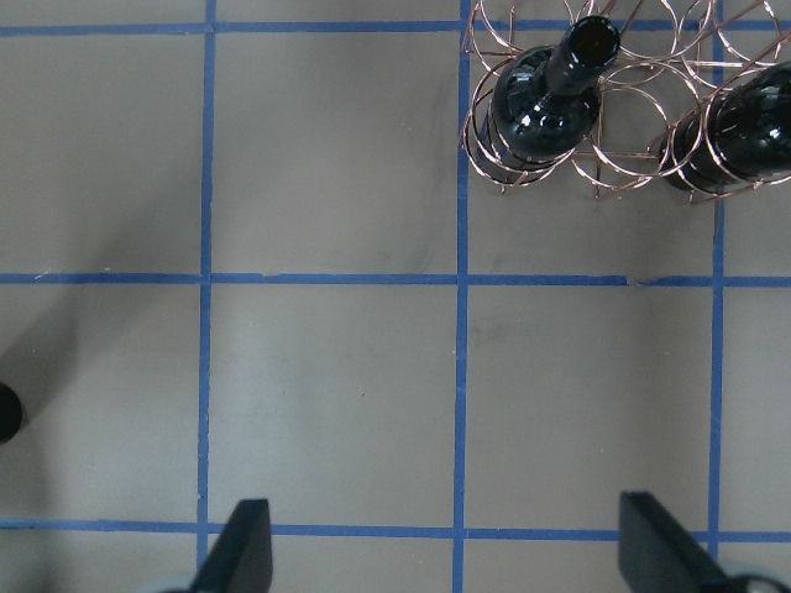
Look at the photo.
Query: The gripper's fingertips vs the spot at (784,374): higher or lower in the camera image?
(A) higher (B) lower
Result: (B)
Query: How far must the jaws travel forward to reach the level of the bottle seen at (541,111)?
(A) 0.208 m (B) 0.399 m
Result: (A)
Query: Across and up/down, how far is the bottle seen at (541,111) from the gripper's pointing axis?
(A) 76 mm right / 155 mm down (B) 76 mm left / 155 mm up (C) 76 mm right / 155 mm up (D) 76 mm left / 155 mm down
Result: (C)
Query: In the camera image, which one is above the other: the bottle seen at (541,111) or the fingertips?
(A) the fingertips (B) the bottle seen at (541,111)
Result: (B)
